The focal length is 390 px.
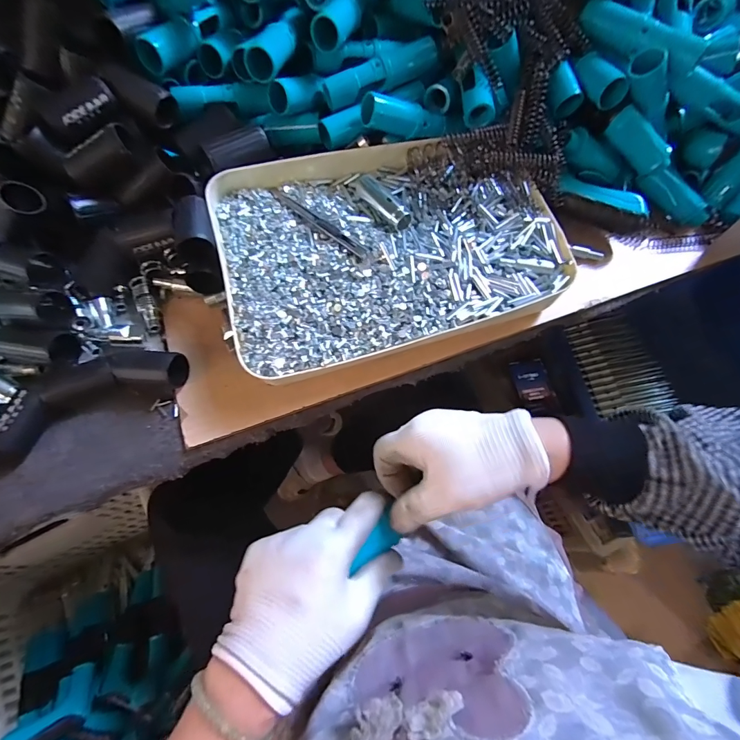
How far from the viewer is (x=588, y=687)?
212 mm

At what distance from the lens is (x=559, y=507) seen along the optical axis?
638mm

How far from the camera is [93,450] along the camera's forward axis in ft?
1.203

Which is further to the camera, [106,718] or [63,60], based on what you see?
[106,718]

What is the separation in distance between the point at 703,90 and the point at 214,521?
77.4 centimetres

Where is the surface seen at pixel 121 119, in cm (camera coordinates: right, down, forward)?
(-23.7, -23.9, 36.9)

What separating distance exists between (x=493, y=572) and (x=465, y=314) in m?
0.277

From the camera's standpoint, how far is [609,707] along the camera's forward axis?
201 millimetres

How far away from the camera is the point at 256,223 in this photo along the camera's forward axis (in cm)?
38.8

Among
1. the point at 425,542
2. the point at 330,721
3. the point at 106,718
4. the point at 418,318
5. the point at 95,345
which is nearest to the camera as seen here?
the point at 330,721

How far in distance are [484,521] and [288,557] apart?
11.84 inches

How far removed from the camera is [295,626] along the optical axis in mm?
234

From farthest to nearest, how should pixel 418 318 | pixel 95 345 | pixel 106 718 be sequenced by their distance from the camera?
pixel 106 718, pixel 95 345, pixel 418 318

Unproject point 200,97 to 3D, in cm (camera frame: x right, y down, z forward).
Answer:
(-17.1, -27.6, 39.2)

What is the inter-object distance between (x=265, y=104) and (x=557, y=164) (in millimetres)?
310

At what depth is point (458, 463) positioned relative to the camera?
262 millimetres

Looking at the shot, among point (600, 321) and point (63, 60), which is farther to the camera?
point (600, 321)

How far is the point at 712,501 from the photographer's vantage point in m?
0.233

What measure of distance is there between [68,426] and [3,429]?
4.5 centimetres

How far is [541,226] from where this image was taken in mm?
391

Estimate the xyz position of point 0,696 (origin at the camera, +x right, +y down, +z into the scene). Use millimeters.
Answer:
(-648, 572, 678)

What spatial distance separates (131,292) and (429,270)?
311mm

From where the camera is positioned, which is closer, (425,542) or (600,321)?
(425,542)
